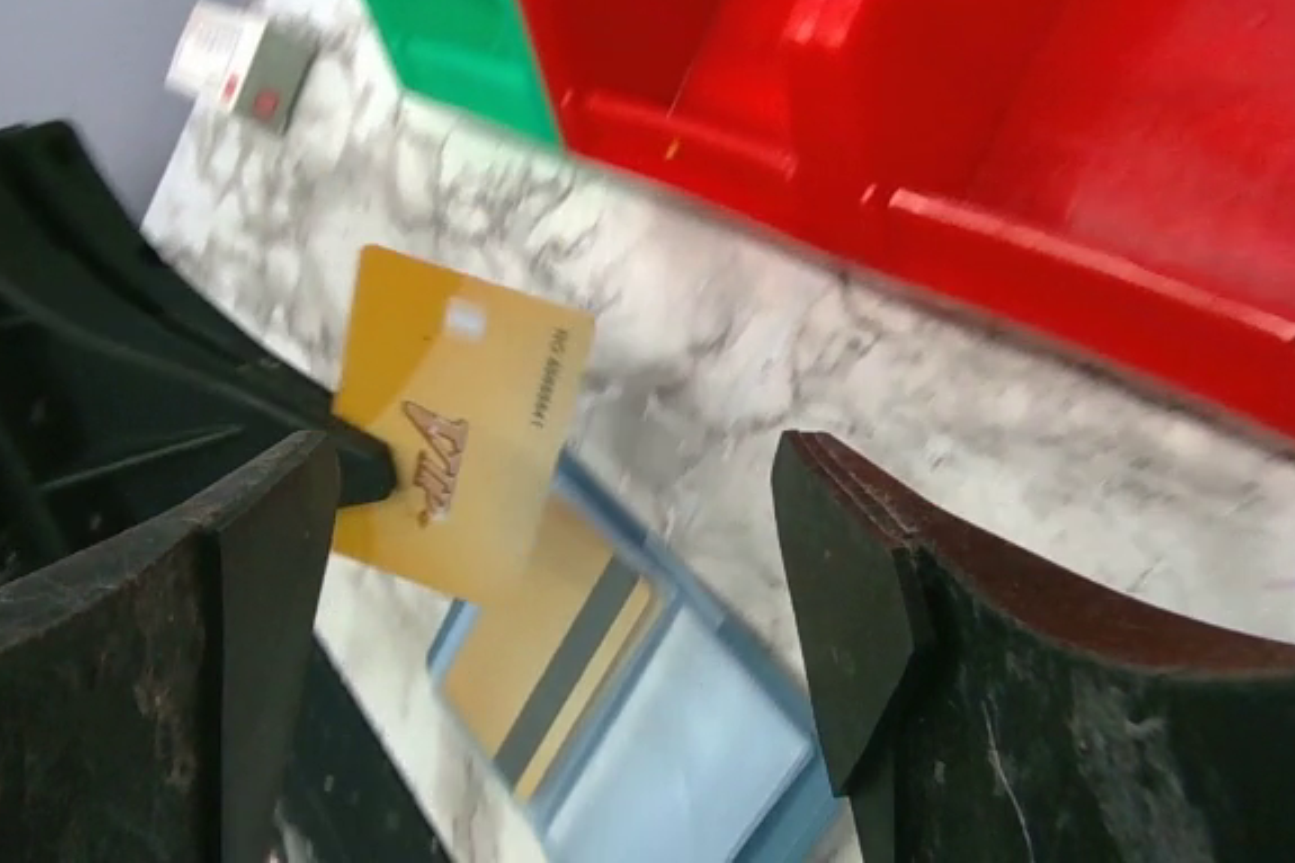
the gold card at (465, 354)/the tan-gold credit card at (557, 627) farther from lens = the tan-gold credit card
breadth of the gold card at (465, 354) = 5.2 centimetres
